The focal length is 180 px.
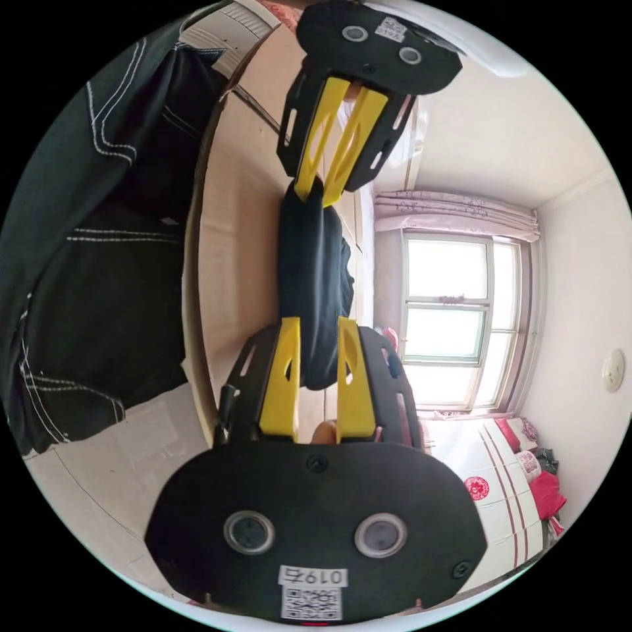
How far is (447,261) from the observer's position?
9.889 feet

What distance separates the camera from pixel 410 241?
126.19 inches

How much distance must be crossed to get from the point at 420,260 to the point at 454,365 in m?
2.245

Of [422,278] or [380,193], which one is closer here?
[380,193]

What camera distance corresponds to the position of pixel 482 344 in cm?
288.6

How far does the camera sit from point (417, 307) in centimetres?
335.2

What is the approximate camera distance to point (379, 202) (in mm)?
2797

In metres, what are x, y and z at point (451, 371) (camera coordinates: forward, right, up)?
(3.181, 2.811, -1.068)

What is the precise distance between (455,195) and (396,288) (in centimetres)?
211.5

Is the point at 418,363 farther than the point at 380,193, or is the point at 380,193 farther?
the point at 418,363

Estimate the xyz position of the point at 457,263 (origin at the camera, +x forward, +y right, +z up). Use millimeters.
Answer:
(2932, 2773, 1134)

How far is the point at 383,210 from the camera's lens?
2843 mm

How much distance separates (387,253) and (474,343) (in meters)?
2.636

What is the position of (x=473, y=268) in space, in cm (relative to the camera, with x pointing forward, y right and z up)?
(282.2, 309.6, 103.8)

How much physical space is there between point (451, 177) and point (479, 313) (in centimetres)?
261.5

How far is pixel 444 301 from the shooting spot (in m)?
3.133

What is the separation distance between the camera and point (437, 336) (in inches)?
129.11

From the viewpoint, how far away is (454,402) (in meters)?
3.232

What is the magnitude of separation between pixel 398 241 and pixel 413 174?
48.83 inches

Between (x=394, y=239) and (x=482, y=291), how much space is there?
2.140 m
